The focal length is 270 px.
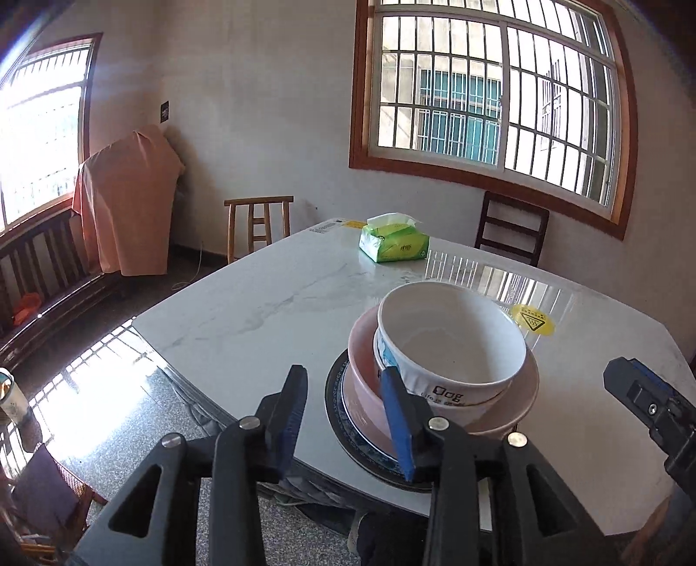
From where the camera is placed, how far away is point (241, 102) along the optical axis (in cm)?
128.6

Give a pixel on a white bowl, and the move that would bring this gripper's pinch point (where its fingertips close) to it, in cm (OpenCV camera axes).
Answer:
(452,344), offset (9.8, 0.4, 9.2)

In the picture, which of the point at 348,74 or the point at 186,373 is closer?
the point at 186,373

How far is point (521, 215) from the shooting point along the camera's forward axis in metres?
1.011

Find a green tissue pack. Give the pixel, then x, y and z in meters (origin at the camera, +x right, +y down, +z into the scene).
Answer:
(393,246), at (0.107, -0.115, 0.550)

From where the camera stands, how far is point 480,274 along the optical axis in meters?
0.552

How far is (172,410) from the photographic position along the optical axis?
2.794 ft

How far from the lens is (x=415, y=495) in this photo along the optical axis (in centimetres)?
17.6

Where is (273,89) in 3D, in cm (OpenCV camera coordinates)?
(-41.0, -125.6, 117.5)

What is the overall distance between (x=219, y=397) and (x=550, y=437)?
0.377 m

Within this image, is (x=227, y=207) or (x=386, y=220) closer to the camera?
(x=386, y=220)

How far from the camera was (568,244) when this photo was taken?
94.3 centimetres

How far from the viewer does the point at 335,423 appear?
220 millimetres

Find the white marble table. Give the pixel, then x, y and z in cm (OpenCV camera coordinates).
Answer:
[261, 314], at (-12.4, 2.0, 39.3)

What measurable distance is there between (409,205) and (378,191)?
0.177 m

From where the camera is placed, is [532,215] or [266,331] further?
[532,215]

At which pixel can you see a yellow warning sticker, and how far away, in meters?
(533, 325), 0.391 meters

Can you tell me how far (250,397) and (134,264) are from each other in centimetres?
194.4

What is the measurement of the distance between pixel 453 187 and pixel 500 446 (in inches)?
50.62

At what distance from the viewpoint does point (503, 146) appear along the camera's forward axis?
995 mm

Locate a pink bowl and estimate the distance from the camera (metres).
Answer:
(361, 348), 0.195 metres

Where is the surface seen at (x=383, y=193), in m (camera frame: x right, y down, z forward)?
(0.203, -0.546, 1.271)
